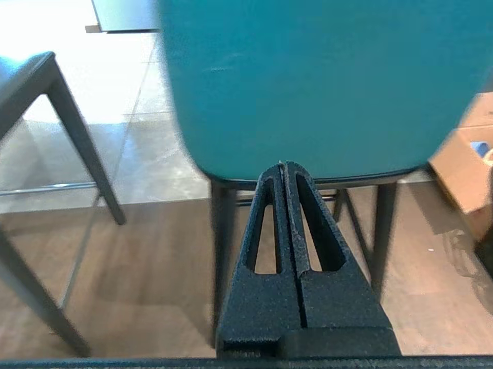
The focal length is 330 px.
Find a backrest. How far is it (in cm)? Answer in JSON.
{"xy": [323, 83], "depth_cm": 31.0}
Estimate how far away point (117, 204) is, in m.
1.031
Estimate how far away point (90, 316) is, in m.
0.874
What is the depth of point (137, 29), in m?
2.379
